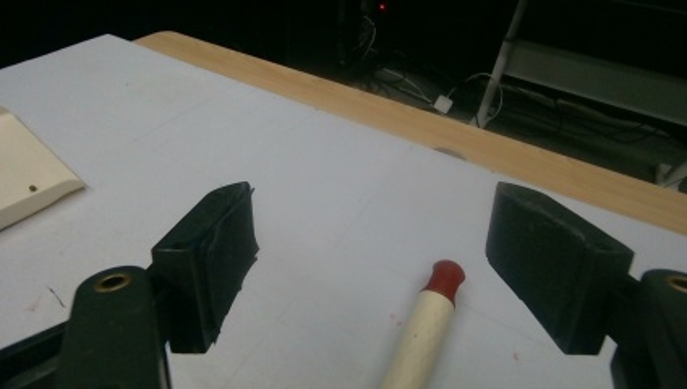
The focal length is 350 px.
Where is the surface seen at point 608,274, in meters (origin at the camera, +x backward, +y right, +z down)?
(-0.066, 0.050, 0.015)

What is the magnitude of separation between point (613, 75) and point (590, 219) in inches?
52.74

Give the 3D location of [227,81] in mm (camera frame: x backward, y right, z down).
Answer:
(-444, -146, -142)

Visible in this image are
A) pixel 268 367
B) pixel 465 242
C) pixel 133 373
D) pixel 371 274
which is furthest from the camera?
pixel 465 242

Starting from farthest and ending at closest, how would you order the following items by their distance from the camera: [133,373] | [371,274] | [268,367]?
[371,274]
[268,367]
[133,373]

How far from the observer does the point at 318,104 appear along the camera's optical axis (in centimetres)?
44.3

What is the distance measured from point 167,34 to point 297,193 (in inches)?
18.74

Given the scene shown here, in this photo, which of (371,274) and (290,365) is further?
(371,274)

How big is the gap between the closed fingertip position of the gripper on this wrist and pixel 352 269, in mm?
145

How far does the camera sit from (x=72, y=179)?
28.9 centimetres

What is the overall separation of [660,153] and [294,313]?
6.329 feet

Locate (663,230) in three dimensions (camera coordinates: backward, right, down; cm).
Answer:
(-28.3, 26.0, 3.0)

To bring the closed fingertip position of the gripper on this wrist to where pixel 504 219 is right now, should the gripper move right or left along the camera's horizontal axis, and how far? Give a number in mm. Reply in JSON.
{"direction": "right", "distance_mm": 33}

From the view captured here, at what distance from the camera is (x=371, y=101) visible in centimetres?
45.5

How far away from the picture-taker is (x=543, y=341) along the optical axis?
216mm

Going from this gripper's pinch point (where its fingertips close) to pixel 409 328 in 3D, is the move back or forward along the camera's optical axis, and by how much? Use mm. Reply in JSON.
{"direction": "forward", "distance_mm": 89}

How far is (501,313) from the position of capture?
0.23m

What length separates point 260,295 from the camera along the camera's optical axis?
23.3 centimetres

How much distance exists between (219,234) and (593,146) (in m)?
1.86

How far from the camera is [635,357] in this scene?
61 millimetres

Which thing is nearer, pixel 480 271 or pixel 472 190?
pixel 480 271

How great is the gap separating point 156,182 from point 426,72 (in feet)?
5.51

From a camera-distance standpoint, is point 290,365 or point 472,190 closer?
point 290,365

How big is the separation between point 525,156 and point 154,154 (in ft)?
1.25

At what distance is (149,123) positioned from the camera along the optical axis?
14.72 inches

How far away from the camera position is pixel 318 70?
63.72 inches

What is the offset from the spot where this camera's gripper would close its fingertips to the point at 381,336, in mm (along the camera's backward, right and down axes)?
(-103, 15, 81)
